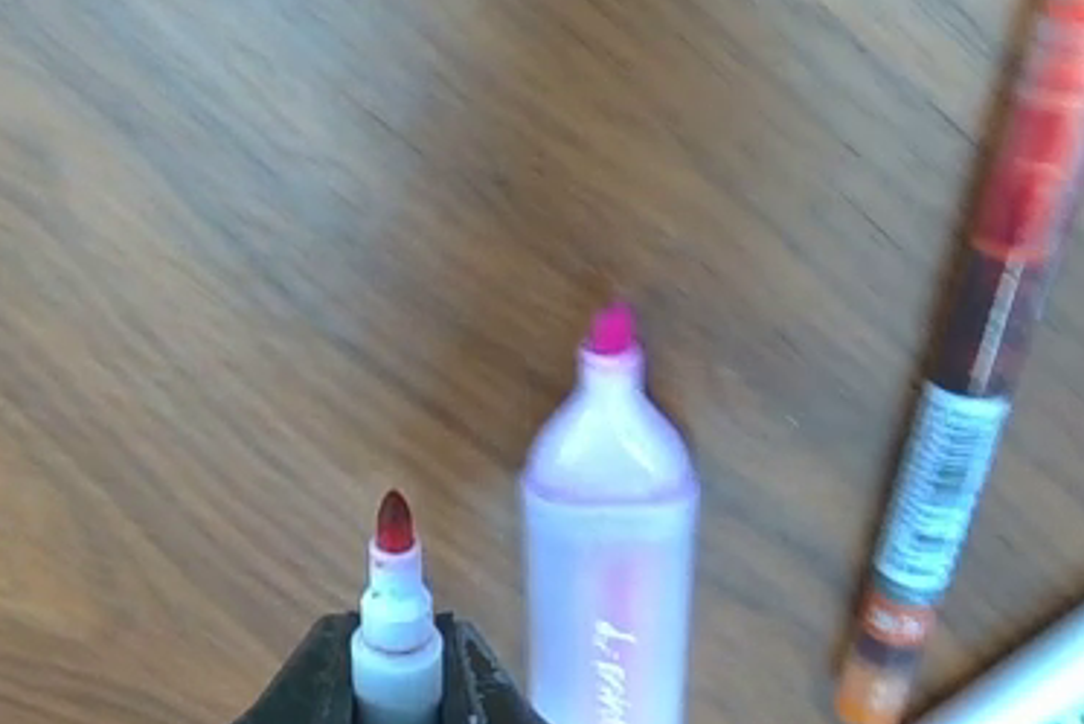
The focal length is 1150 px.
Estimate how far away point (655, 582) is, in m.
0.159
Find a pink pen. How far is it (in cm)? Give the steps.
Position in the image: (608, 571)
Edge pixels: (524, 561), (693, 561)
Size in pixels = 693 − 524 = 169 px
Physical size ≈ 2.4 cm
Depth = focal length × physical size / size in pixels = 1150 × 2.4 / 169 = 16.3 cm
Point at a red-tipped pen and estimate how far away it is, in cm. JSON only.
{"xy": [393, 661], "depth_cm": 11.6}
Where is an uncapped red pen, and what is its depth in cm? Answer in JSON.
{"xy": [393, 574], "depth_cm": 11.6}
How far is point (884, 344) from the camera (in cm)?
15.0
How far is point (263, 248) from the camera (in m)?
0.153
